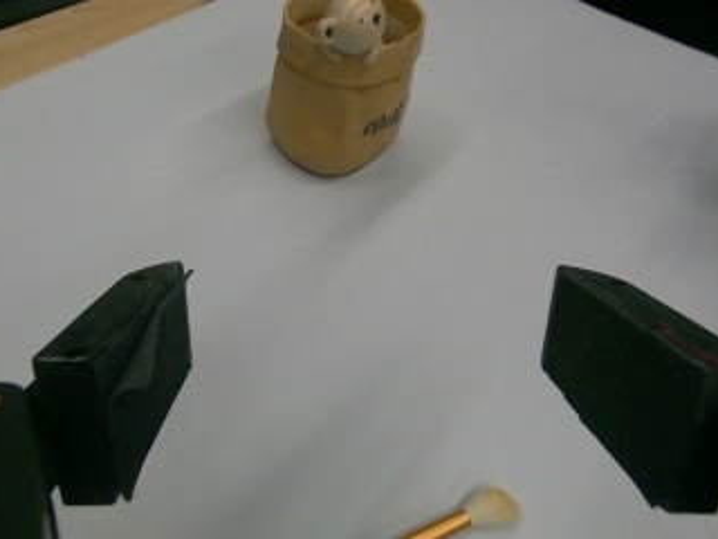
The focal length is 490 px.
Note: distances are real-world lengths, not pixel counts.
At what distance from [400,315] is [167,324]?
17.0cm

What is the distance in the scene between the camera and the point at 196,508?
0.177 metres

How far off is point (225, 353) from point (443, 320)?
4.17 inches

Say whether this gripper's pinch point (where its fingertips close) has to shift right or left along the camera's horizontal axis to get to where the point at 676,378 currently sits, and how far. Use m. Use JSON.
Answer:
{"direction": "right", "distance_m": 0.044}

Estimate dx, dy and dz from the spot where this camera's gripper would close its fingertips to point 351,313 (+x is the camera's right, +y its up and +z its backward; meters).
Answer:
(-0.004, -0.014, -0.123)

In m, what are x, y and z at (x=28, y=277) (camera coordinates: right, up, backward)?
(-0.158, -0.004, -0.218)

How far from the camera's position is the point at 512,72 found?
1.268 ft

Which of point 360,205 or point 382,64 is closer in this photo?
point 382,64

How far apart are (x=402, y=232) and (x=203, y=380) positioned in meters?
0.133

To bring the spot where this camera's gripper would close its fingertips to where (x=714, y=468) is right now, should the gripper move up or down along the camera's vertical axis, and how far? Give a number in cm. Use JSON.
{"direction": "down", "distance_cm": 2.0}

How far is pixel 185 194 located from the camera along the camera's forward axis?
0.264m

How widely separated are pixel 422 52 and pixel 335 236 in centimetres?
20.4

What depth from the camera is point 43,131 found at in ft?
0.900

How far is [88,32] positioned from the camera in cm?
37.2

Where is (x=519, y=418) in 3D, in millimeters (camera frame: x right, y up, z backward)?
(70, -66, -221)

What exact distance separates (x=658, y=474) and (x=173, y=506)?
162 millimetres

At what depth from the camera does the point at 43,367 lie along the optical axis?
59 mm

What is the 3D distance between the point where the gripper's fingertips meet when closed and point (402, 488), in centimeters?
11.4

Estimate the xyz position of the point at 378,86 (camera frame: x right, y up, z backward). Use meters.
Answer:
(0.009, 0.093, -0.248)

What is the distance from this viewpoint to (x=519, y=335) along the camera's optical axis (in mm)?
247

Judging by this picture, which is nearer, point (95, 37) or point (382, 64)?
point (382, 64)

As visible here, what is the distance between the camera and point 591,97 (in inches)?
15.02

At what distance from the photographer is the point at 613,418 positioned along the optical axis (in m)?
0.083

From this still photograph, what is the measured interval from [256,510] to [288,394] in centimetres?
4.7

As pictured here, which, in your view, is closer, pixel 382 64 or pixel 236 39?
pixel 382 64

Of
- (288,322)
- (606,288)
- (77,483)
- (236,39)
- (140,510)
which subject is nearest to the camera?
(77,483)

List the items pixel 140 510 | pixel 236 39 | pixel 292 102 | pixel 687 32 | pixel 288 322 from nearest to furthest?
pixel 140 510 < pixel 288 322 < pixel 292 102 < pixel 236 39 < pixel 687 32
